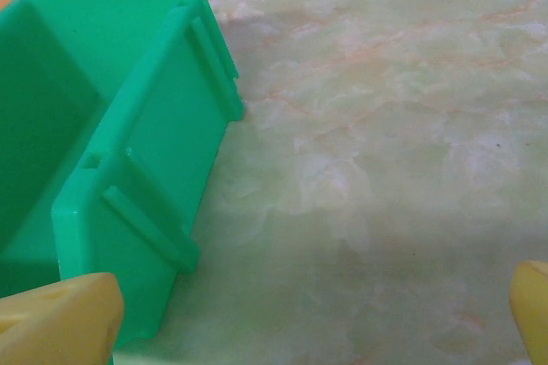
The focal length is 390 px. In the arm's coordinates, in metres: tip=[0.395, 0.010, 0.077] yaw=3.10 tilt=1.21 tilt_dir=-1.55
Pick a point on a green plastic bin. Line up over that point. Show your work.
Green plastic bin: at (130, 96)
Going straight down, the gripper lands at: (347, 360)
Gap right in the image ≈ -0.061 m
Gap up in the image ≈ 0.067 m
Image right, in the arm's axes = (cos(yaw), sin(yaw)) = (cos(3.10), sin(3.10)) = (-0.999, 0.042)
Image up, in the arm's axes = (-sin(yaw), cos(yaw)) = (-0.042, -0.999)
Move = gap right × image right + gap up × image up = -0.061 × (-0.999, 0.042) + 0.067 × (-0.042, -0.999) = (0.058, -0.069) m
Target = tip + move = (0.395, 0.010) + (0.058, -0.069) = (0.453, -0.059) m
Length of the move = √(0.058² + (-0.069)²) = 0.090 m
Lined up to begin with (within 0.02 m)? 0.090 ≥ 0.02, so no
